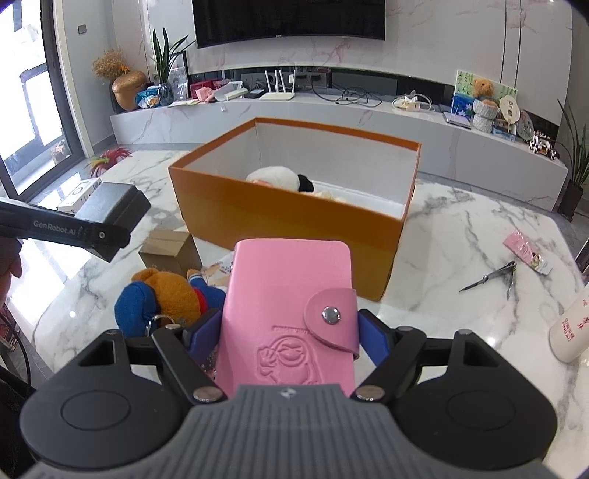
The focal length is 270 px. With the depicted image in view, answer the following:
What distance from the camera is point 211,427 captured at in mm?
44

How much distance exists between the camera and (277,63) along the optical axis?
146.6cm

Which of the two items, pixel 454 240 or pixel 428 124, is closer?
pixel 454 240

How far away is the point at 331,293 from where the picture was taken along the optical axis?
0.131 m

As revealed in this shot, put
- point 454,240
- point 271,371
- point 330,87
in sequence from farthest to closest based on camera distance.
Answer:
point 330,87
point 454,240
point 271,371

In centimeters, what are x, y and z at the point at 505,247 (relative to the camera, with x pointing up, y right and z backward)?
(0.2, 35.4, -35.0)

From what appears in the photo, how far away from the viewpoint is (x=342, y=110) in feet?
4.272

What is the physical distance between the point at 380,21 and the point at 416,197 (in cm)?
122.8

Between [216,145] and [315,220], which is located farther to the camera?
[216,145]

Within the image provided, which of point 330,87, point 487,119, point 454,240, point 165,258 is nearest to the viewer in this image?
point 165,258

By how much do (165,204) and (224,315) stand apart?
41.7 cm

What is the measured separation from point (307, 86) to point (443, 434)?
1.747 meters

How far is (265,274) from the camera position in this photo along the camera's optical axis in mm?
140

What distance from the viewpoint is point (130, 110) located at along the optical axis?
1.827 m

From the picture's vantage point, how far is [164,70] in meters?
1.551

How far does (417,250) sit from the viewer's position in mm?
358

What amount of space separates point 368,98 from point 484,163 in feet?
2.476

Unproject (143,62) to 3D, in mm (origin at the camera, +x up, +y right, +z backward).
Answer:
(1583, -1238, -1715)

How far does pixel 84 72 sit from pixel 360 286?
2779 mm

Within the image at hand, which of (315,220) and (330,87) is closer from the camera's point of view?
(315,220)

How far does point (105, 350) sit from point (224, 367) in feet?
0.183

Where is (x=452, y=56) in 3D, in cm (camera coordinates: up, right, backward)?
(104.9, 89.3, -103.8)

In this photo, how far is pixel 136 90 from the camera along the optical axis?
1729 millimetres
